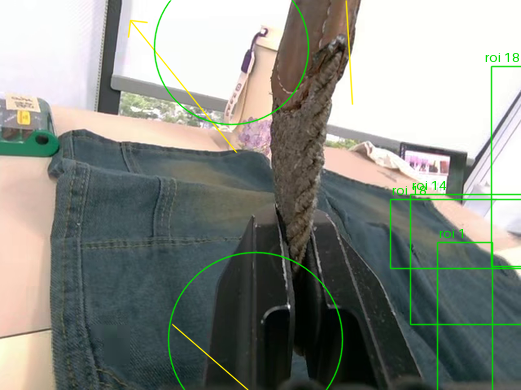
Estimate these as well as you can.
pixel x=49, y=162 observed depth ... 0.303 metres
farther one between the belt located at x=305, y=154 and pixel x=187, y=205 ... Pixel x=187, y=205
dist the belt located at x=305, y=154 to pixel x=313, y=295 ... 0.029 metres
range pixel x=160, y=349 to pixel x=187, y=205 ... 0.140 metres
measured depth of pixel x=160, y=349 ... 0.165 metres
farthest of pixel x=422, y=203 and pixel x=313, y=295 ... Pixel x=422, y=203
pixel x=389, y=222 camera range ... 0.433 metres
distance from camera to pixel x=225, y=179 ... 0.375 metres
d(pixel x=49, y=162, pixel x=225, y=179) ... 0.178 metres
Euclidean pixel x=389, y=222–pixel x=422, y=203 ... 0.177 metres
